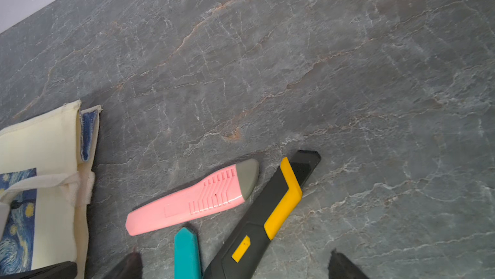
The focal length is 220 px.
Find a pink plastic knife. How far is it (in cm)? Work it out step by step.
Location: (190, 200)
Opposite edges: (189, 187), (201, 217)
Apparent size = √((201 − 189)² + (217 − 187)²) = 32 px
Actual size ≈ 2.9 cm
Depth = focal length × actual size ÷ apparent size = 220 × 2.9 ÷ 32 = 19.9 cm
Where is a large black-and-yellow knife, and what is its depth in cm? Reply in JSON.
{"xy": [254, 241], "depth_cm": 17.7}
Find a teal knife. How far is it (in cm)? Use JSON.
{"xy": [187, 278], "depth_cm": 19.7}
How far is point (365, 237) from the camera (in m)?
0.17
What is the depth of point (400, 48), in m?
0.18
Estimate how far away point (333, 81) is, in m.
0.20
